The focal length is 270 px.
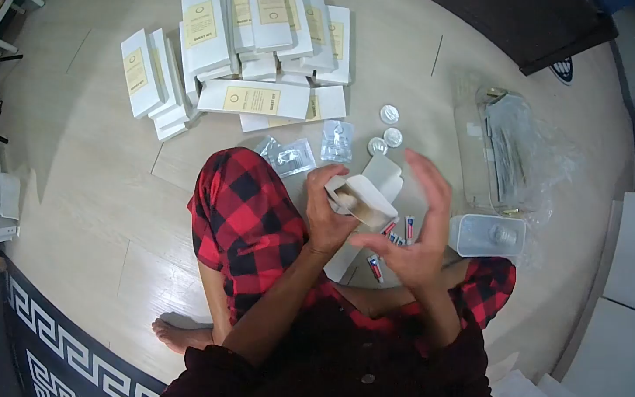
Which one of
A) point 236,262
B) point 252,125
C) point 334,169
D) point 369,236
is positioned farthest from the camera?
point 252,125

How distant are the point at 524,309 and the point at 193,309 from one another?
94.9 centimetres

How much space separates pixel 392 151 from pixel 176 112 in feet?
1.370

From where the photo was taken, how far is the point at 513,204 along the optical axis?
0.523m

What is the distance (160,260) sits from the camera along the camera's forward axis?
1.556 feet

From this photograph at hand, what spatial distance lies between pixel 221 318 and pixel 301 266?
7.71 inches

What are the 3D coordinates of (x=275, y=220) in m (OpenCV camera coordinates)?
(-0.062, 0.033, 0.398)

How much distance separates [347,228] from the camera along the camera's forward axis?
1.152 feet

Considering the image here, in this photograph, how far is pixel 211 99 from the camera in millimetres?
430

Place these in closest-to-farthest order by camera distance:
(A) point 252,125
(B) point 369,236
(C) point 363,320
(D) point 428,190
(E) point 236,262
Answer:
(D) point 428,190 → (B) point 369,236 → (E) point 236,262 → (C) point 363,320 → (A) point 252,125

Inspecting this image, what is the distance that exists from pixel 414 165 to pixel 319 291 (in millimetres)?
301

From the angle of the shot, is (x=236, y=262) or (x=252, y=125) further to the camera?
(x=252, y=125)

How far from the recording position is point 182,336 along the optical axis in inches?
17.10

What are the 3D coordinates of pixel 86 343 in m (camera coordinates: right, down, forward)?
(-0.611, 0.377, 0.433)

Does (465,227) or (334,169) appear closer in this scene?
(334,169)

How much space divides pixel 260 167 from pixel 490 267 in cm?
47.8

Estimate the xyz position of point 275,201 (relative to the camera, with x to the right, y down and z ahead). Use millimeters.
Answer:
(-65, 4, 413)

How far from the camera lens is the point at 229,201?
1.242 feet

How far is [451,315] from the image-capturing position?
0.901ft

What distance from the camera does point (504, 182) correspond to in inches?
20.89

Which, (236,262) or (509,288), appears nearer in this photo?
(236,262)

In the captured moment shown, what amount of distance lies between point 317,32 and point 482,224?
0.530m

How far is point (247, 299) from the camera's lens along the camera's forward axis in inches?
14.55
